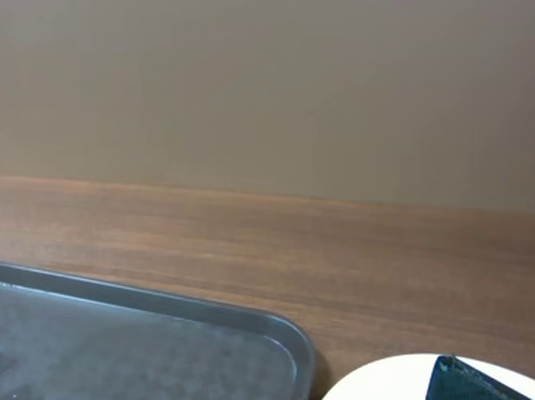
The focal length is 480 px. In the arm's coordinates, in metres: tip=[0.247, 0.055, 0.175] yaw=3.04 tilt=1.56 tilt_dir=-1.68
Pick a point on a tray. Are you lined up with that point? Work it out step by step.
Tray: pixel (177, 329)
Spot straight below the gripper: below the picture
Gap right in the picture ~ -0.026 m
Gap up in the picture ~ 0.239 m
Picture right, in the arm's axes = (cos(yaw), sin(yaw)) = (cos(3.04), sin(3.04)) = (-0.995, 0.101)
Picture up, in the arm's axes = (-sin(yaw), cos(yaw)) = (-0.101, -0.995)
Move = gap right * picture right + gap up * picture up = -0.026 * (-0.995, 0.101) + 0.239 * (-0.101, -0.995) = (0.002, -0.240) m
Goal = tip + move = (0.247, 0.055) + (0.002, -0.240) = (0.249, -0.185) m
Distance to move = sqrt(0.002**2 + (-0.240)**2) = 0.240 m
Lined up (within 0.02 m)? 0.240 >= 0.02, so no
